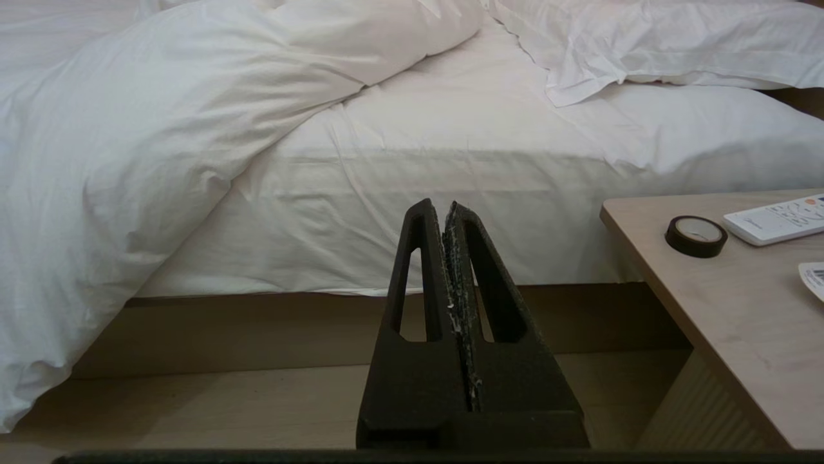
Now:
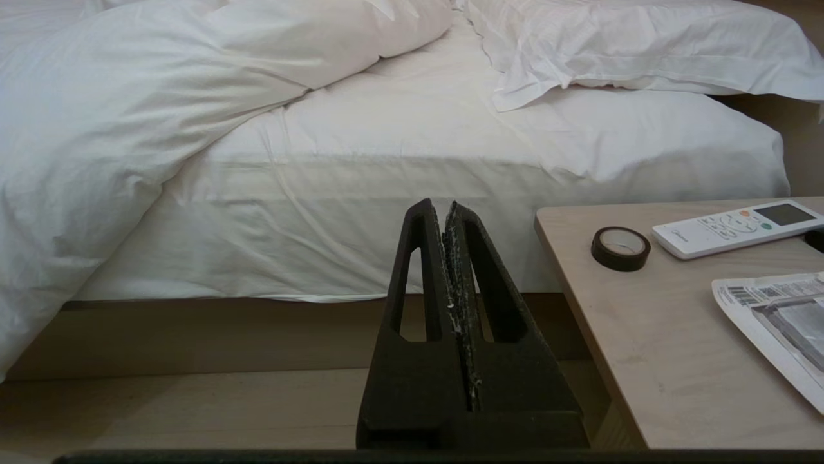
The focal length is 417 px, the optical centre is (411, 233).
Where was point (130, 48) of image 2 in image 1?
[201, 45]
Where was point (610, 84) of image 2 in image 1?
[659, 79]
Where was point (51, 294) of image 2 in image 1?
[119, 289]
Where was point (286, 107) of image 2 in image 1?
[344, 103]
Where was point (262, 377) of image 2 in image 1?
[304, 374]
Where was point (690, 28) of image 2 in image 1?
[740, 24]
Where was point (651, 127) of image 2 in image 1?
[707, 121]
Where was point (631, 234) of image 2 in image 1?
[705, 223]
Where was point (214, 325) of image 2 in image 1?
[259, 322]
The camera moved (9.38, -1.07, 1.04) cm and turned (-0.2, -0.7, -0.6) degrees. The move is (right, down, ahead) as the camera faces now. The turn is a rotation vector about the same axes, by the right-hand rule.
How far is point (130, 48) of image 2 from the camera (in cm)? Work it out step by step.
Match in image 1: (201, 45)
Lens distortion: small
Corrected for the turn = (201, 45) rotated by (0.2, 0.7, 0.6) degrees = (209, 42)
Parallax in x = 209 - 130 = 79 px
Pixels from centre = 209 - 411 = -202 px
Depth = (focal length · move right - pixels from centre · move ahead) / parallax = (417 · 9.38 - (-202) · 1.04) / 79 = (3911.46 - (-210.08)) / 79 = 4121.54 / 79 = 52.2 cm
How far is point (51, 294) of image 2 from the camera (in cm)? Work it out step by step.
Match in image 1: (119, 289)
Lens distortion: small
Corrected for the turn = (119, 289) rotated by (0.2, 0.7, 0.6) degrees = (126, 284)
Parallax in x = 126 - 51 = 75 px
Pixels from centre = 126 - 411 = -285 px
Depth = (focal length · move right - pixels from centre · move ahead) / parallax = (417 · 9.38 - (-285) · 1.04) / 75 = (3911.46 - (-296.4)) / 75 = 4207.86 / 75 = 56.1 cm
